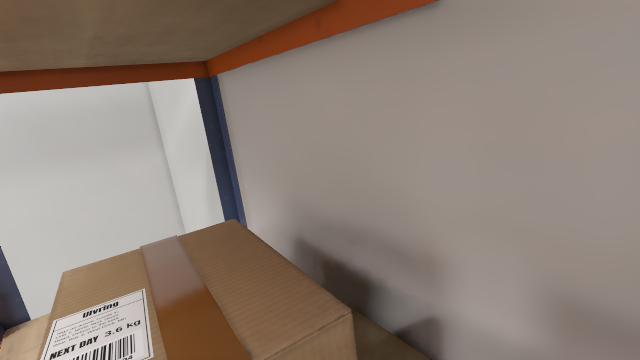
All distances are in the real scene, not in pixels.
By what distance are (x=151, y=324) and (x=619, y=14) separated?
401 millimetres

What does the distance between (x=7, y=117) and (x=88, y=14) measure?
102.2cm

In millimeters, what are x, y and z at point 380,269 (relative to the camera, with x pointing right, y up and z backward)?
(80, -118, -433)

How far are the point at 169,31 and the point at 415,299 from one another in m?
0.44

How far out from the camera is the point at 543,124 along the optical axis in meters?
0.24

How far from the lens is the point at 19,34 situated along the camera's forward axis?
1.089ft

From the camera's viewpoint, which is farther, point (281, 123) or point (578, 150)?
point (281, 123)

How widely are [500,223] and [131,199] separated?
128.2cm

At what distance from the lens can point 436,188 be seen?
1.087 feet

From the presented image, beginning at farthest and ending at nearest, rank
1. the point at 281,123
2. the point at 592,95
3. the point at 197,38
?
the point at 281,123 > the point at 197,38 > the point at 592,95

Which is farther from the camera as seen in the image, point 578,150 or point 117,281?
point 117,281

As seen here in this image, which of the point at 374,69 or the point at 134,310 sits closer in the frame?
the point at 134,310

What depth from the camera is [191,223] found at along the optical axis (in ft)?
4.08

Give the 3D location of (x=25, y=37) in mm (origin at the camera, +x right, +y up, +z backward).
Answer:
(-310, 150, -345)

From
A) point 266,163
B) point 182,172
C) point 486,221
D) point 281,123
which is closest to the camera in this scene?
point 486,221

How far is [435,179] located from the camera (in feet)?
1.08

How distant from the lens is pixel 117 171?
1194 mm

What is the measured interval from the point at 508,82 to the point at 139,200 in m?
1.31

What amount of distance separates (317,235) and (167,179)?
97.4 cm

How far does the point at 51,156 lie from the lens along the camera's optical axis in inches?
42.35

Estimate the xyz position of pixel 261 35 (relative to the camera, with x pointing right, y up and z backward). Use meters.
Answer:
(-0.090, 0.222, -0.504)

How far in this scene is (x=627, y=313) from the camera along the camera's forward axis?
0.23 m

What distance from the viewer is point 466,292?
33.5 centimetres
